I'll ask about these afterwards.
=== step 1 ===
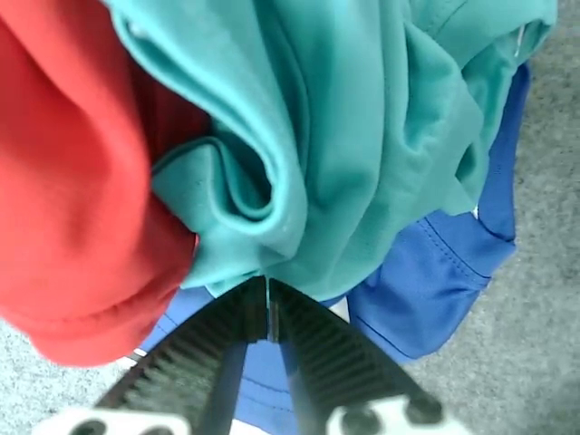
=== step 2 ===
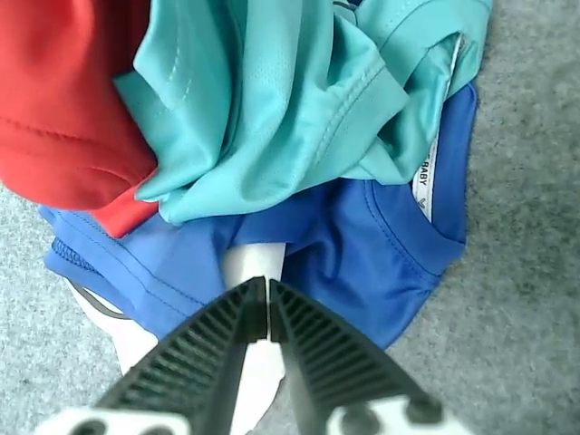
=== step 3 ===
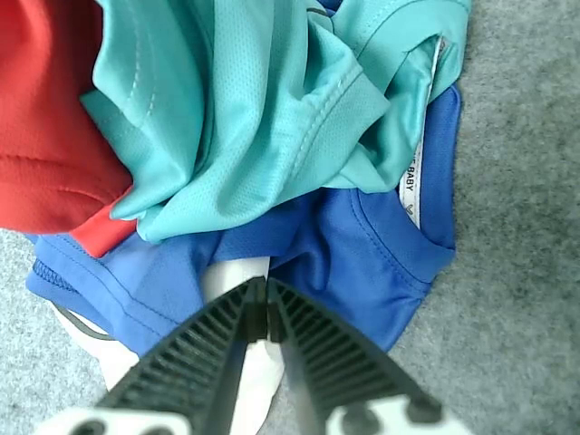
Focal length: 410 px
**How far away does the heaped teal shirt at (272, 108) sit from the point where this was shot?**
Roughly 14.7 cm

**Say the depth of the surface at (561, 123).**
Roughly 20.2 cm

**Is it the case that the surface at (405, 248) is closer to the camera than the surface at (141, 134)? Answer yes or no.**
No

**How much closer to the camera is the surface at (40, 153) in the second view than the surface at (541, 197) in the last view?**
7.4 cm

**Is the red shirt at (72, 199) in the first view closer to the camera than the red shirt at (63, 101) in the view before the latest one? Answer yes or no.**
Yes

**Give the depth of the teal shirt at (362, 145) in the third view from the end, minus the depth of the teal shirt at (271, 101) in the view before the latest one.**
-3.5 cm

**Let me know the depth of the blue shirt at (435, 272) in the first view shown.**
Roughly 21.1 cm

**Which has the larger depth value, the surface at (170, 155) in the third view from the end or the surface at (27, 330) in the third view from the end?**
The surface at (170, 155) in the third view from the end

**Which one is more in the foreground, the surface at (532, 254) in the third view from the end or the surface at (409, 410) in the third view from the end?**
The surface at (409, 410) in the third view from the end

